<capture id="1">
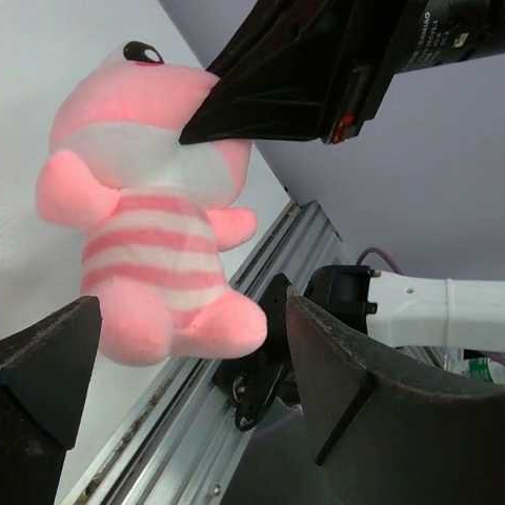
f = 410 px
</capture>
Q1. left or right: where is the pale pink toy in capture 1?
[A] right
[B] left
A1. B

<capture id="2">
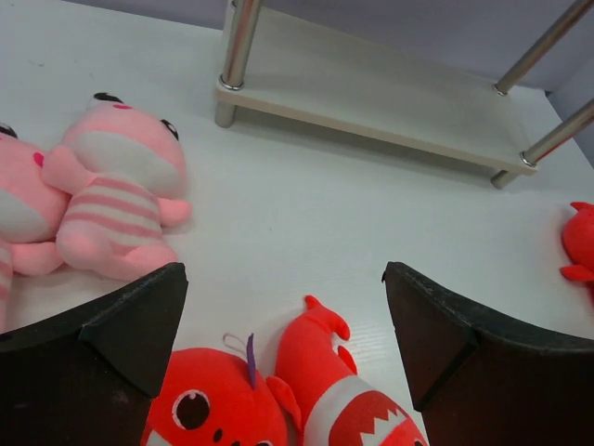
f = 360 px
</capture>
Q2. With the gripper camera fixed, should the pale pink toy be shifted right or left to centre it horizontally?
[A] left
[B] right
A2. B

